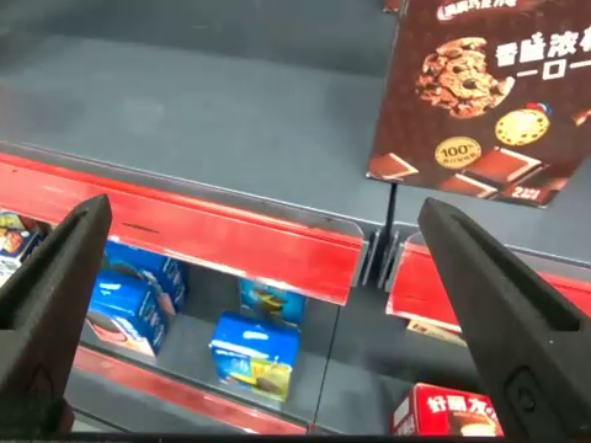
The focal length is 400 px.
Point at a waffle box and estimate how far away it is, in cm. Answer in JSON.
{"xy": [254, 345], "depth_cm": 46.2}
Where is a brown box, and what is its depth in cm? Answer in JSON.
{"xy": [510, 84], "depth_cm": 15.7}
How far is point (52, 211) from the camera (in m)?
0.266
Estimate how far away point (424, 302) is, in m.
0.199
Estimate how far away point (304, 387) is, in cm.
53.4
